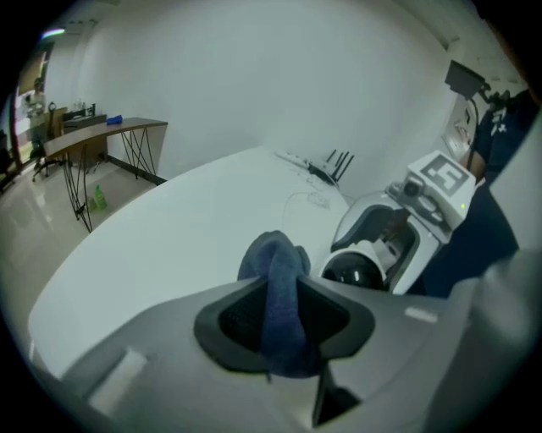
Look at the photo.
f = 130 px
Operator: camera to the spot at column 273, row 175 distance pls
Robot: Roughly 48.9 cm from the viewpoint.
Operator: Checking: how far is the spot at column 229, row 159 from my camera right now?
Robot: The spot at column 229, row 159 sits about 46.7 cm away.
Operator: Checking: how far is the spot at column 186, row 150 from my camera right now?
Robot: It's about 93.5 cm away.
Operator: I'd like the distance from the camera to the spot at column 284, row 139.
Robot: Approximately 86.6 cm.
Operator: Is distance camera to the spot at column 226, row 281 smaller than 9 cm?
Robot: no
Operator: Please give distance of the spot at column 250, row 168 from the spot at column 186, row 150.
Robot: I'd say 94.9 cm.
